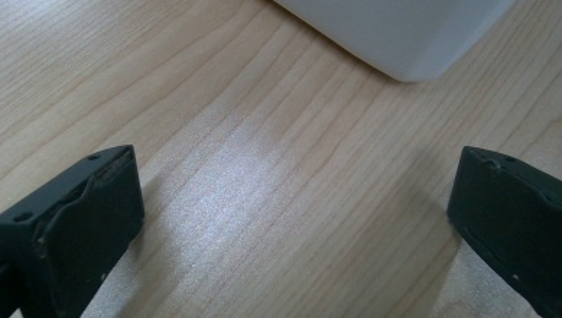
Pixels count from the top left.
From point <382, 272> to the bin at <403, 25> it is 3 in.
